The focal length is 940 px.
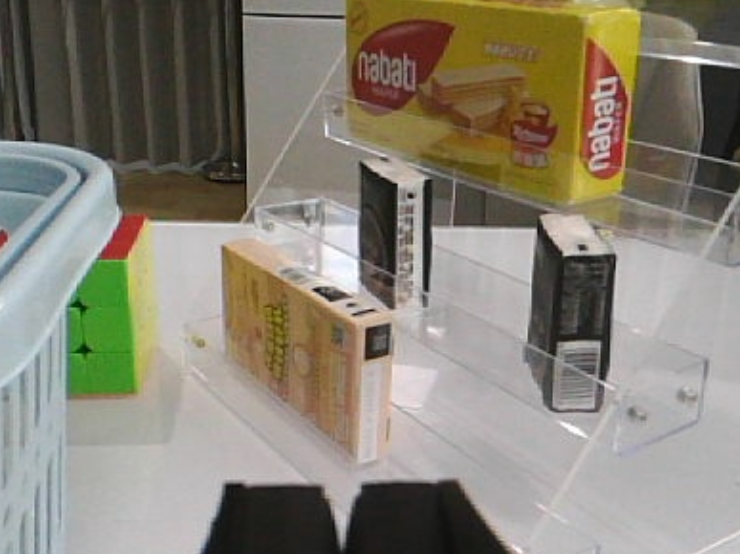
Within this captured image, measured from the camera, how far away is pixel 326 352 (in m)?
0.500

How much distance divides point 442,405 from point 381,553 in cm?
48.0

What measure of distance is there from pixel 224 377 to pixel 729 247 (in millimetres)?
323

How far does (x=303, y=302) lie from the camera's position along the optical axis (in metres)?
0.513

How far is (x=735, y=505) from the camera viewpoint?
0.494 metres

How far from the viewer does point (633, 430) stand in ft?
1.267

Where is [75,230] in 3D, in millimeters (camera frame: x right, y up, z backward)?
(-93, 15, -293)

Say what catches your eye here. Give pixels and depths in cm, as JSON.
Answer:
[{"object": "nabati box", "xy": [494, 75], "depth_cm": 48.9}, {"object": "colour cube", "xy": [106, 312], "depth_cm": 55.6}, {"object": "yellow carton", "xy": [308, 342], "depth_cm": 51.4}]

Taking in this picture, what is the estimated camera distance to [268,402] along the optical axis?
1.850ft

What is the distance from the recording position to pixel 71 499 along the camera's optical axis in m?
0.477

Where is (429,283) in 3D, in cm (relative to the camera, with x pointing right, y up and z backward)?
(3.3, -0.4, -52.6)

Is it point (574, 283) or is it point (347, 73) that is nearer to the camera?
point (574, 283)

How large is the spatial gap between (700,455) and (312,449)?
0.714 ft

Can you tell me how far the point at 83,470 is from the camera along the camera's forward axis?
0.502 m

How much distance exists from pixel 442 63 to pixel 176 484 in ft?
0.880

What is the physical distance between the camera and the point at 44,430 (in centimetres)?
34.7

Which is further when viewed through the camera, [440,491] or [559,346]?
[559,346]

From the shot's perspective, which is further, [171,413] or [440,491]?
[171,413]
